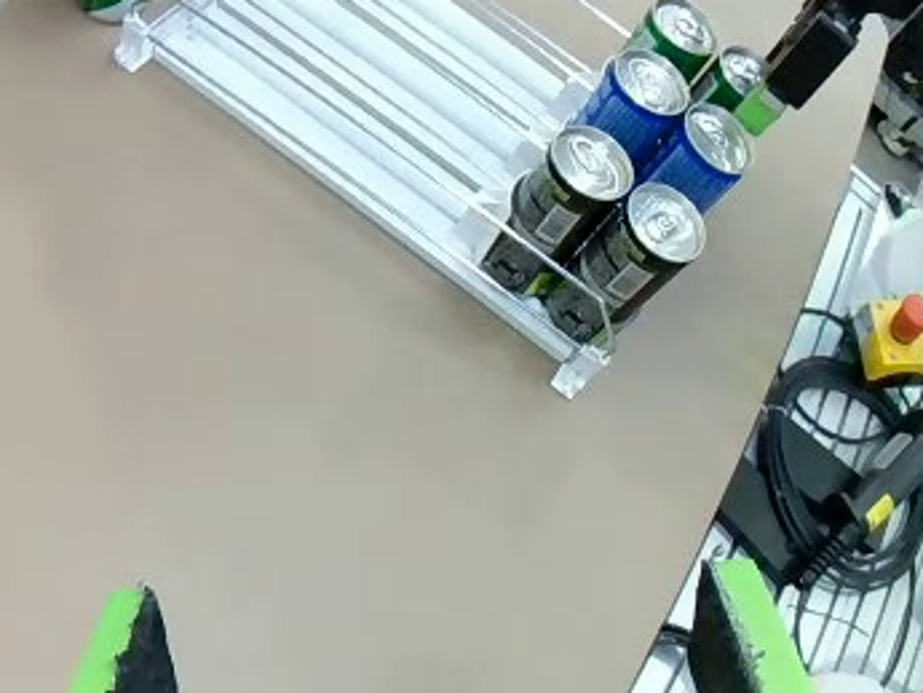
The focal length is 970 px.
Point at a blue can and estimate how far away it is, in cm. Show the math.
Position in the image: (640, 97)
Edge pixels: (599, 82), (670, 130)
Size in the image = sqrt((670 - 599)^2 + (130 - 82)^2) = 86 px
Real size: about 5.1 cm
Depth = focal length * real size / size in the image = 970 * 5.1 / 86 = 57.5 cm
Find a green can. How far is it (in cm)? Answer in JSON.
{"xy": [675, 30], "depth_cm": 58.6}
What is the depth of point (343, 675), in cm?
49.2
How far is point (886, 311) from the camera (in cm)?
85.5
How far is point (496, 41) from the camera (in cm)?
72.6
